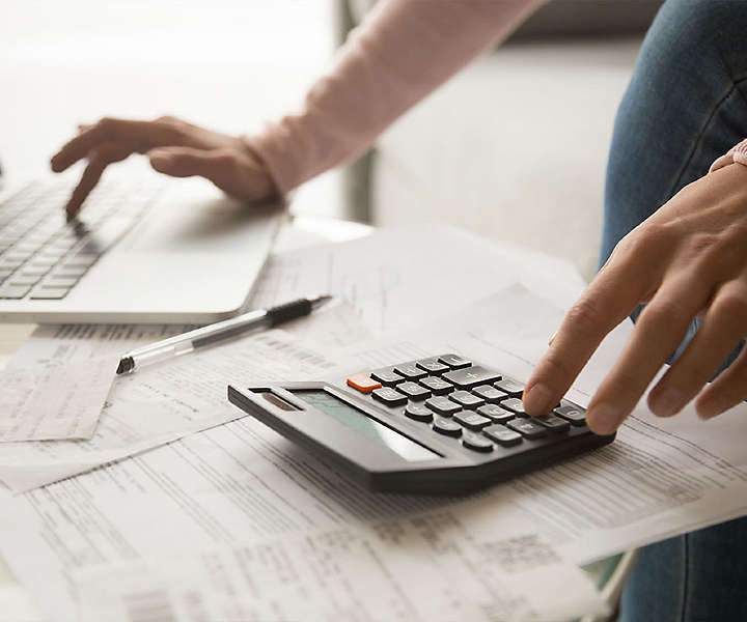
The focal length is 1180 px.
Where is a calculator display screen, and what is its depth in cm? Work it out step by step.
Location: (365, 425)
Opposite edges: (294, 391), (439, 457)
Span in the image = √((439 − 294)² + (457 − 391)²) = 159 px
Real span ≈ 7.3 cm
Distance = focal length × real span ÷ span in the image = 1180 × 7.3 ÷ 159 = 54.2 cm
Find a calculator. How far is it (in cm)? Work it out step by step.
Location: (421, 425)
Opposite edges: (228, 397), (611, 441)
Span in the image = √((611 − 228)² + (441 − 397)²) = 386 px
Real span ≈ 17.6 cm
Distance = focal length × real span ÷ span in the image = 1180 × 17.6 ÷ 386 = 53.8 cm
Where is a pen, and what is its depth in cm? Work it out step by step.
Location: (217, 333)
Opposite edges: (119, 364), (331, 298)
Span in the image = √((331 − 119)² + (364 − 298)²) = 222 px
Real span ≈ 12.8 cm
Distance = focal length × real span ÷ span in the image = 1180 × 12.8 ÷ 222 = 68.0 cm
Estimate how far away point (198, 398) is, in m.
0.604
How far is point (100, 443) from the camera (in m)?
0.557
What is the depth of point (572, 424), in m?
0.542
